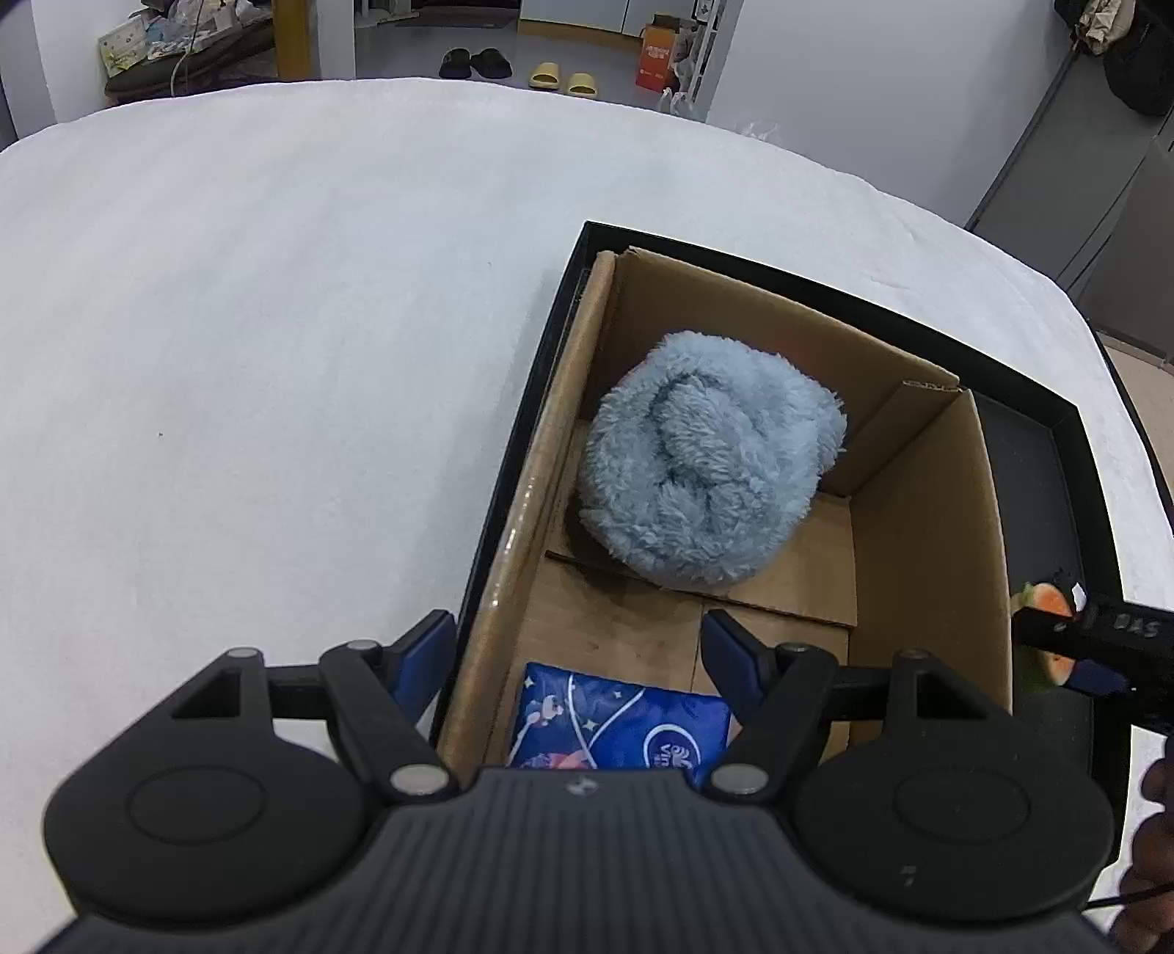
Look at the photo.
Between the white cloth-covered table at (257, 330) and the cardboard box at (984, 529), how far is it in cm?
33.7
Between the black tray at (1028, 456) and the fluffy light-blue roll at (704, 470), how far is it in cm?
32.0
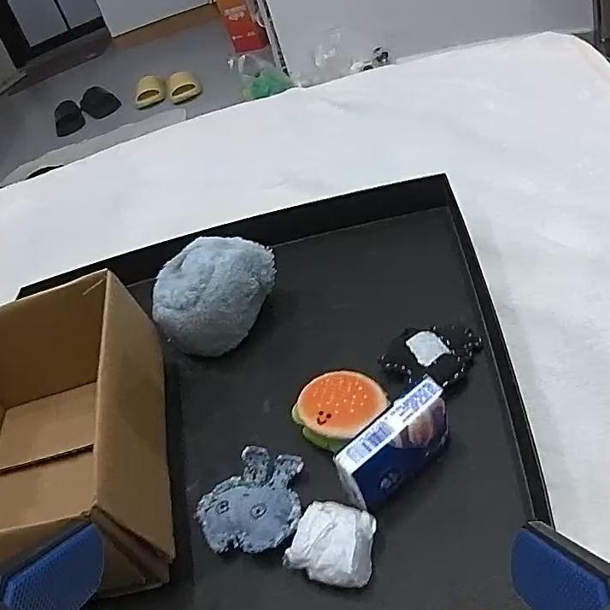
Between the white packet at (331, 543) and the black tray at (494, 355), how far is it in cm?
16.8
